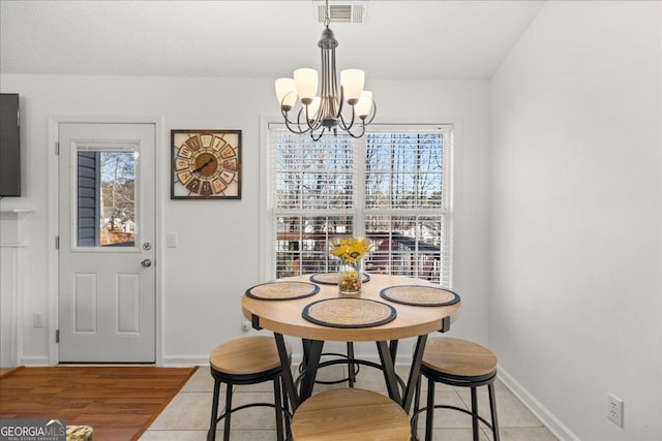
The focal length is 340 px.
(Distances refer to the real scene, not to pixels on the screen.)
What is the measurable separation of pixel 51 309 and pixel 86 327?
0.32 m

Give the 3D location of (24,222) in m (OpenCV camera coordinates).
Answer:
(-2.56, 0.02, 2.86)

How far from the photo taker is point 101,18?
2270 millimetres

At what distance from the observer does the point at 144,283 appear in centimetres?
293

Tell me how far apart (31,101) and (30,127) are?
8.5 inches

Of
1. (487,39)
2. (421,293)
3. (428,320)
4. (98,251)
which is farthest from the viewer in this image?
(98,251)

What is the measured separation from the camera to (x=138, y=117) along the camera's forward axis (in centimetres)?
288

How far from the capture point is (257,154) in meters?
2.92

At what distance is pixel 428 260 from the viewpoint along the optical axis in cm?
302

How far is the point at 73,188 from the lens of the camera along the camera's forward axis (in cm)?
291

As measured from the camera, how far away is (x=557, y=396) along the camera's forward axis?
2010 millimetres

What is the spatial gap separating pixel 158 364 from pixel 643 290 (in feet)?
10.7

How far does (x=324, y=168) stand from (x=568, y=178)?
176 centimetres

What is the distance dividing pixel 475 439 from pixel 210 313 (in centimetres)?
217

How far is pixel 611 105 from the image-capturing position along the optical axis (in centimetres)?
160

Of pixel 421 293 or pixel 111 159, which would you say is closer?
pixel 421 293

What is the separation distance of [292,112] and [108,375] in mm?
2612

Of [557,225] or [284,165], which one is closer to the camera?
[557,225]

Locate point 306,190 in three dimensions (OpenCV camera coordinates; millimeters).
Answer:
(-212, -261, 2990)

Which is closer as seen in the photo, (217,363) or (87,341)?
(217,363)

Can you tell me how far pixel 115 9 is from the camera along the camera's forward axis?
219 centimetres

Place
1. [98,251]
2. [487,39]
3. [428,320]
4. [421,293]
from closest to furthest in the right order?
[428,320], [421,293], [487,39], [98,251]

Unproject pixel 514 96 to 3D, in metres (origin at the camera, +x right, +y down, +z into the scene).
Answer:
(1.35, -0.91, 2.52)
